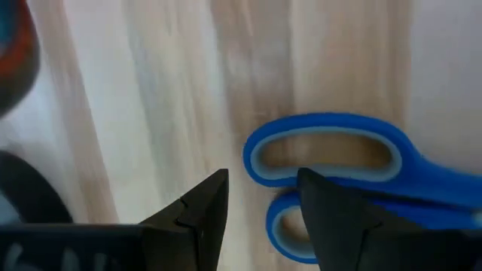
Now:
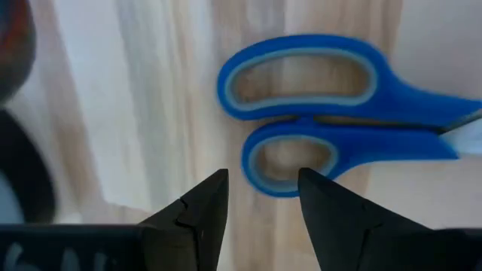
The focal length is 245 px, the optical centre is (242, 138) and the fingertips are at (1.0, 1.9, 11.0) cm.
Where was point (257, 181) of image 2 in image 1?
[280, 246]
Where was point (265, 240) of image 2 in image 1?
out of view
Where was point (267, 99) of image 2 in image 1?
[291, 173]
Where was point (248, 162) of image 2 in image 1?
[272, 228]
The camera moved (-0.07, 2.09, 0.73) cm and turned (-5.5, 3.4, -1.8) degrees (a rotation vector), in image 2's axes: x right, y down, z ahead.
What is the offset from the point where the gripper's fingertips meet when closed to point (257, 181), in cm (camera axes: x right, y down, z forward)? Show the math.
In image 1: (280, 246)
Lens distortion: small
Corrected for the turn = (280, 246) rotated by (5.5, -3.4, 1.8) degrees = (261, 219)
Parallax in y = 219 − 181 = 38 px
Pixels from centre = 219 − 138 = 81 px
Depth = (focal length × move down − pixels from centre × move ahead) / parallax = (245 × 2.09 − 81 × 0.73) / 38 = (512.05 − 59.13) / 38 = 452.92 / 38 = 11.9 cm
Right of the camera = (x − centre x) × depth / focal length = (257 − 242) × 11.9 / 245 = 0.7 cm
Down from the camera = (y − centre y) × depth / focal length = (181 − 138) × 11.9 / 245 = 2.1 cm
From the fingertips = (right, down, depth) − fingertips = (0.7, 2.1, 11.9) − (1.0, 1.9, 11.0) = (-0.3, 0.2, 0.9) cm
Between the fingers? maybe
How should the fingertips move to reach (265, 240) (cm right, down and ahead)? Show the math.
In image 1: out of view, so can't triangulate
Depth ≈ 15.2 cm
Right of the camera = (x − centre x) × depth / focal length = (265 − 242) × 15.2 / 245 = 1.4 cm
Down from the camera = (y − centre y) × depth / focal length = (240 − 138) × 15.2 / 245 = 6.3 cm
From the fingertips = (right, down, depth) − fingertips = (1.4, 6.3, 15.2) − (1.0, 1.9, 11.0) = (0.4, 4.4, 4.2) cm
Between the fingers? no
